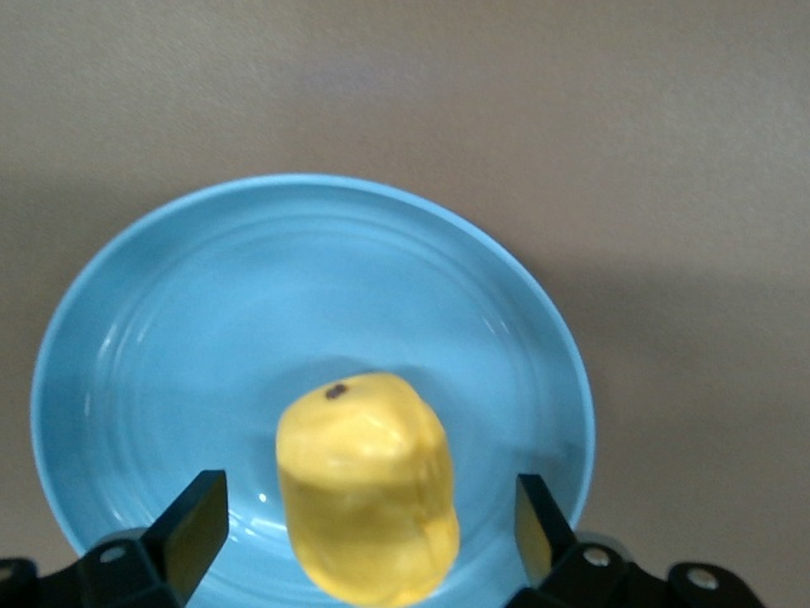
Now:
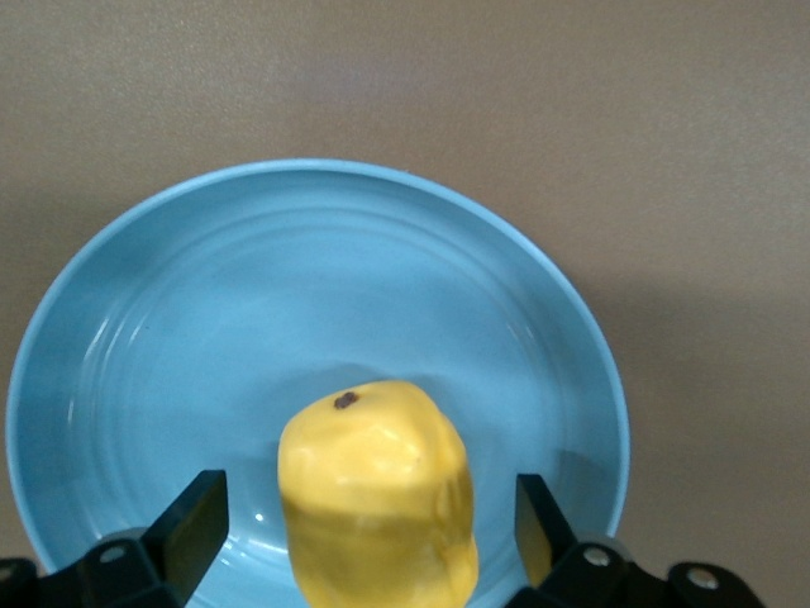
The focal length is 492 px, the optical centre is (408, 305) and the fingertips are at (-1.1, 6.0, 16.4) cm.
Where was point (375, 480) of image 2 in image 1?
[362, 462]
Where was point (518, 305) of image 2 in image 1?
[495, 305]
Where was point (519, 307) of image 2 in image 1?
[496, 306]
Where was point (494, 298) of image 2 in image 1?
[473, 297]
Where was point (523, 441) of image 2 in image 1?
[501, 425]
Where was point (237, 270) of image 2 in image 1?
[237, 271]
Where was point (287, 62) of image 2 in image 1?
[279, 79]
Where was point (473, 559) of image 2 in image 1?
[454, 532]
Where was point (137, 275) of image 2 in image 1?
[145, 278]
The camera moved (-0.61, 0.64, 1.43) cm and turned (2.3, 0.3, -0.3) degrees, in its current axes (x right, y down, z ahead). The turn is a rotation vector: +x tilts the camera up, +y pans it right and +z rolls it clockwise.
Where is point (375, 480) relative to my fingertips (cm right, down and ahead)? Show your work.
Match in image 1: (362, 462)
Lens distortion: small
With the camera's turn undone = (362, 462) rotated by (-2.3, -0.3, 0.3) degrees = (358, 484)
Parallax in x = 358 - 375 = -17 px
Pixels from centre = 358 - 408 = -50 px
Depth = (focal length * move right - pixels from centre * move ahead) / parallax = (492 * (-0.61) - (-50) * 1.43) / (-17) = (-300.12 - (-71.5)) / (-17) = -228.62 / (-17) = 13.4 cm
Right of the camera = (x - centre x) * depth / focal length = (375 - 408) * 13.4 / 492 = -0.9 cm
Down from the camera = (y - centre y) * depth / focal length = (480 - 305) * 13.4 / 492 = 4.8 cm
From the fingertips = (right, down, depth) - fingertips = (-0.9, 4.8, 13.4) - (-1.1, 6.0, 16.4) = (0.2, -1.2, -3.0) cm
If I closed now, would that point be between the fingertips? maybe
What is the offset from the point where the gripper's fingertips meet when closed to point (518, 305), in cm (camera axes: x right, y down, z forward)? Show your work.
Match in image 1: (495, 305)
Lens distortion: small
With the camera's turn undone = (495, 305) rotated by (-2.3, -0.3, 0.3) degrees = (492, 325)
Parallax in x = 492 - 518 = -26 px
Pixels from centre = 492 - 408 = 84 px
Depth = (focal length * move right - pixels from centre * move ahead) / parallax = (492 * (-0.61) - 84 * 1.43) / (-26) = (-300.12 - 120.12) / (-26) = -420.24 / (-26) = 16.2 cm
Right of the camera = (x - centre x) * depth / focal length = (518 - 408) * 16.2 / 492 = 3.6 cm
Down from the camera = (y - centre y) * depth / focal length = (305 - 305) * 16.2 / 492 = 0.0 cm
From the fingertips = (right, down, depth) - fingertips = (3.6, 0.0, 16.2) - (-1.1, 6.0, 16.4) = (4.7, -6.0, -0.2) cm
If I closed now, would that point be between the fingertips? no
